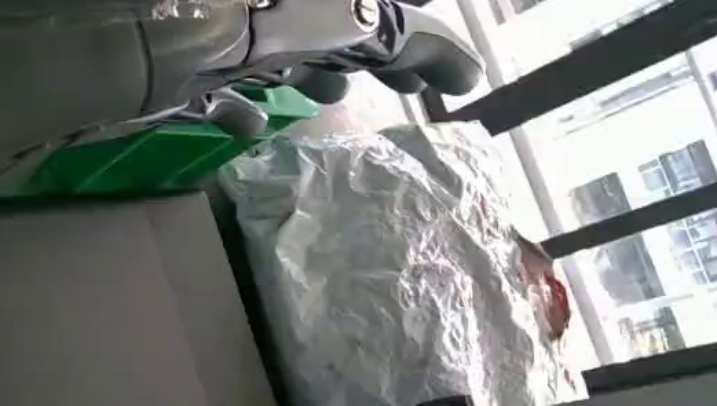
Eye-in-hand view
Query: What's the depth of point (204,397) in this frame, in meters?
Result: About 0.283m.
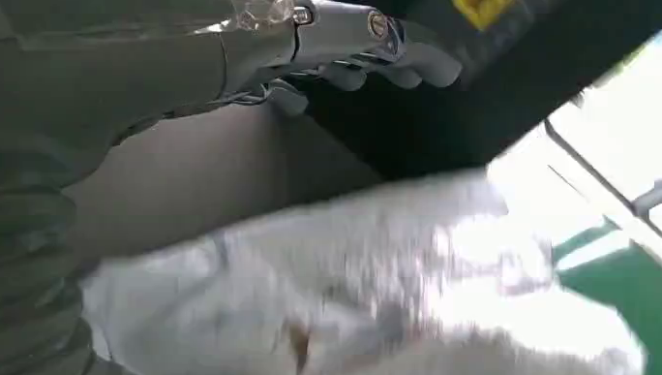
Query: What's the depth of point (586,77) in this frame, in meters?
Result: About 0.218m.
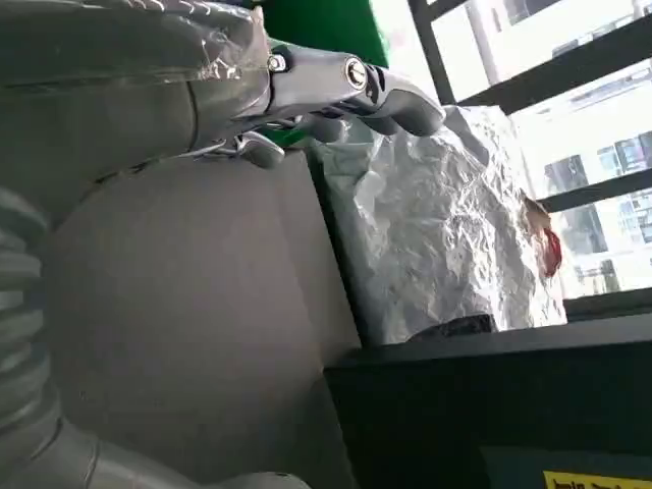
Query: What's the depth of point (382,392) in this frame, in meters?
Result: About 0.268m.
